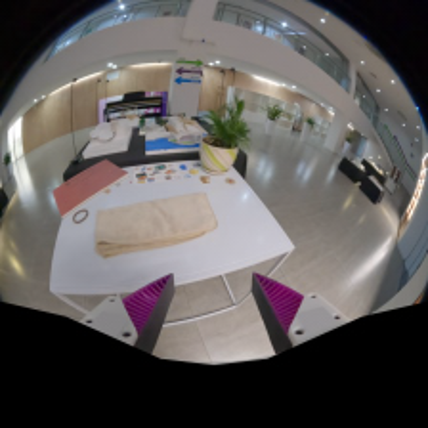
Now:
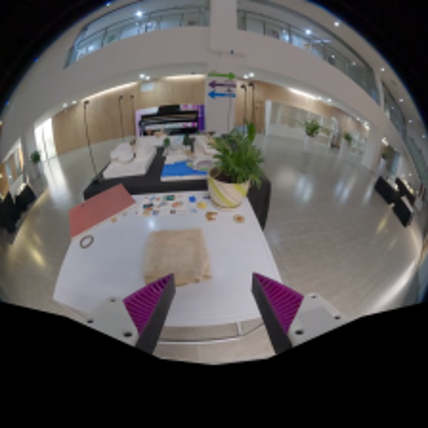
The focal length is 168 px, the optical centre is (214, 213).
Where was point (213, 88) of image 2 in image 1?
[179, 75]
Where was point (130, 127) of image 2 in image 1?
[94, 116]
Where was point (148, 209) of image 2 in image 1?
[141, 178]
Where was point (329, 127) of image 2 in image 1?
[291, 111]
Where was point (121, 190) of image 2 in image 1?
[108, 164]
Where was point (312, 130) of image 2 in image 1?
[274, 115]
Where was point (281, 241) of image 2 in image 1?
hidden
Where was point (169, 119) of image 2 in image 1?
[134, 105]
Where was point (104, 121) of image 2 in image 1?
[68, 113]
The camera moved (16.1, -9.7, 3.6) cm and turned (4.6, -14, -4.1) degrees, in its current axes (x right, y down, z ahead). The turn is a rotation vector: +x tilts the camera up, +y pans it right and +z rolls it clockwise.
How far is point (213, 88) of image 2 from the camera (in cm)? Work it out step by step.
Match in image 1: (179, 75)
Lens distortion: too large to triangulate
Estimated depth ≈ 281.5 cm
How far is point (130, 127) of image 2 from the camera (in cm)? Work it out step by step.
Match in image 1: (94, 116)
Lens distortion: too large to triangulate
Estimated depth ≈ 482.3 cm
